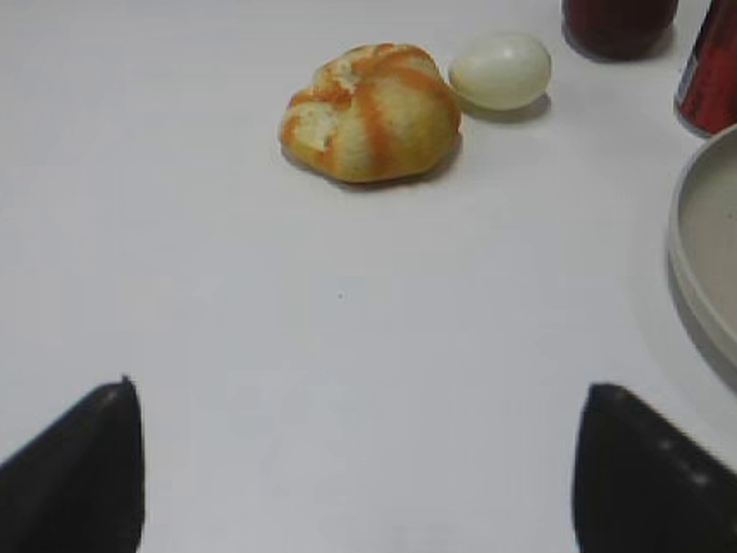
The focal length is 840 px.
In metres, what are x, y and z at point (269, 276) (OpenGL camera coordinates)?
(-0.051, 0.000, -0.435)

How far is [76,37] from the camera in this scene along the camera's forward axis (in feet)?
1.854

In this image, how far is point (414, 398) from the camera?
390 millimetres

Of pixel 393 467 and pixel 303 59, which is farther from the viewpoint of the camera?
pixel 303 59

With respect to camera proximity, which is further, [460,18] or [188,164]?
[460,18]

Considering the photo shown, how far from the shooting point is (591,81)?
0.545 meters

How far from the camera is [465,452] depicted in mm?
373

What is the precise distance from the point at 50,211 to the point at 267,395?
174 millimetres

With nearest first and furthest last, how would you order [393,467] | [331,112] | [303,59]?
[393,467] < [331,112] < [303,59]

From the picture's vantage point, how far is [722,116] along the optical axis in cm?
49.7

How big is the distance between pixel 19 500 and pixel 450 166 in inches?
16.61

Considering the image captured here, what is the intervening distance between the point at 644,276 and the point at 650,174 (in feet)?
0.259

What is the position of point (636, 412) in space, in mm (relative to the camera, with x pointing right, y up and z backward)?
(34, -17, -110)

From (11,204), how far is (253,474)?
219 mm

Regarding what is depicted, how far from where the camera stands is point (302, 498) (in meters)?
0.358

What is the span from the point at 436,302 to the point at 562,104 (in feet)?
0.593

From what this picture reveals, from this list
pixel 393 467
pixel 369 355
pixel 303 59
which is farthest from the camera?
pixel 303 59

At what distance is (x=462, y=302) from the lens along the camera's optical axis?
0.427 meters

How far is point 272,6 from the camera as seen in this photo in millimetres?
594

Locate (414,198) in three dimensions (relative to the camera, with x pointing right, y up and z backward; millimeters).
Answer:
(26, 44, -473)

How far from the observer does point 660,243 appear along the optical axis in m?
0.456

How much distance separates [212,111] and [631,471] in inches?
17.91

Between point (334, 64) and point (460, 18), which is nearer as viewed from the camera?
point (334, 64)
